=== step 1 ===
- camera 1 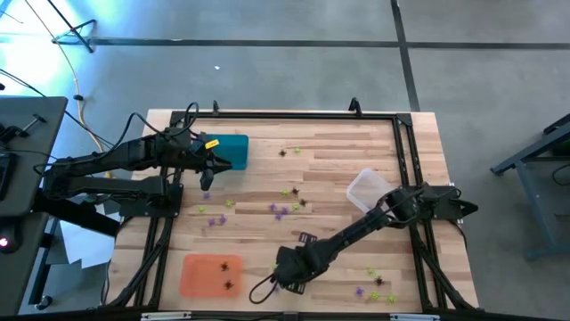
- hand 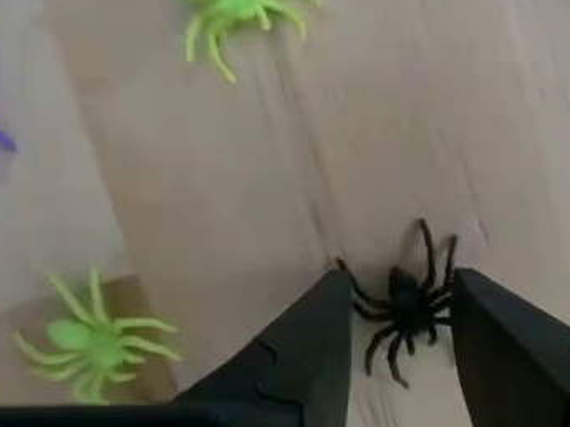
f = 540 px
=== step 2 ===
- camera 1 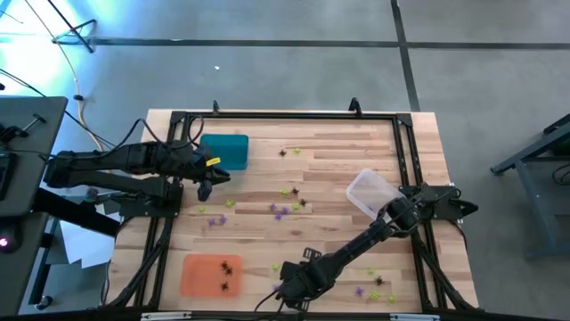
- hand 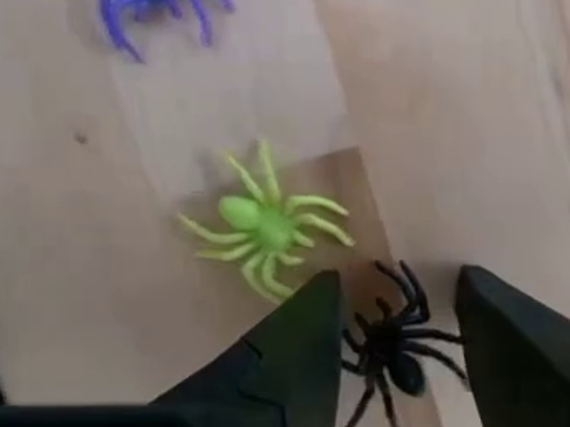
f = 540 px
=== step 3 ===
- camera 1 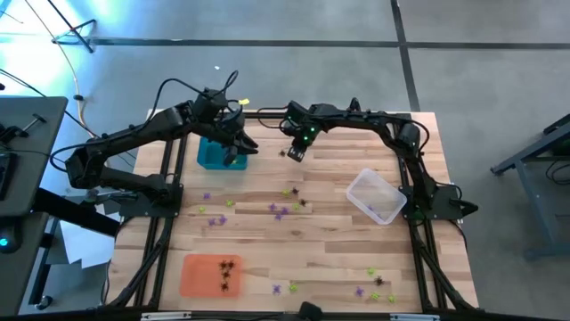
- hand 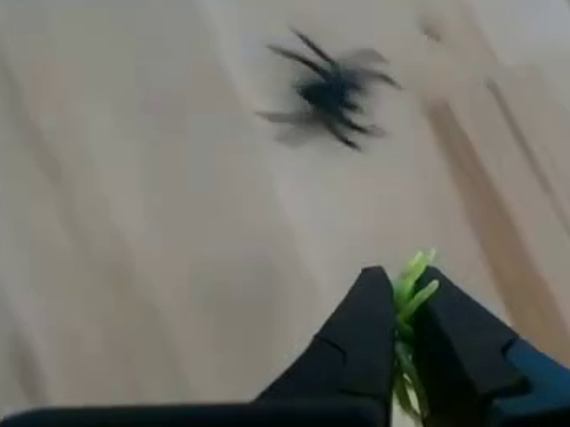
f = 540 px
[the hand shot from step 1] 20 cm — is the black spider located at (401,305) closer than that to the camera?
Yes
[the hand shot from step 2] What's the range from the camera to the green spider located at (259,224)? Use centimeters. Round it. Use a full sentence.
Looking through the camera, the green spider located at (259,224) is about 11 cm away.
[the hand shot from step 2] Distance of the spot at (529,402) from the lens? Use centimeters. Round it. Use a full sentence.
In camera coordinates, the spot at (529,402) has a depth of 7 cm.
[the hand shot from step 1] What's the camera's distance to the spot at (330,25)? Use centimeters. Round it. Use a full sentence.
The camera is separated from the spot at (330,25) by 10 cm.
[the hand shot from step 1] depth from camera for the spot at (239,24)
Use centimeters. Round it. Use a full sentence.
The spot at (239,24) lies at roughly 11 cm from the camera.
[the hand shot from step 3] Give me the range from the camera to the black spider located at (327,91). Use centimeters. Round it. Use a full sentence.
In camera coordinates, the black spider located at (327,91) has a depth of 14 cm.
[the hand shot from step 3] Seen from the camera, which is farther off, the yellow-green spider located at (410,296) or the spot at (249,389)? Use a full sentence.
Out of the yellow-green spider located at (410,296) and the spot at (249,389), the one further from the camera is the spot at (249,389).
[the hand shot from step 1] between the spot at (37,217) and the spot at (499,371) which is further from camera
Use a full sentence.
Of the two, the spot at (37,217) and the spot at (499,371), the farther is the spot at (37,217).
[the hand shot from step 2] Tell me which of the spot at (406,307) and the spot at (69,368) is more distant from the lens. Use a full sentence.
Checking the spot at (406,307) against the spot at (69,368), the farther from the camera turns out to be the spot at (69,368).
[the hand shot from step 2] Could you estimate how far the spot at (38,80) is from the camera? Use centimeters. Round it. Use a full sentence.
The spot at (38,80) appears at a camera distance of 12 cm.
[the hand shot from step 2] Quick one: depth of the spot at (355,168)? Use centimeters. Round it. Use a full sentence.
Looking through the camera, the spot at (355,168) is about 11 cm away.
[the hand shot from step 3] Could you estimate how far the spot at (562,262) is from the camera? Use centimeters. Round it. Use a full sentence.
The camera sees the spot at (562,262) at a depth of 13 cm.
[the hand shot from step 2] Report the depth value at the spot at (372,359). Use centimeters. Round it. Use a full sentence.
The distance between the camera and the spot at (372,359) comes out to 11 cm.
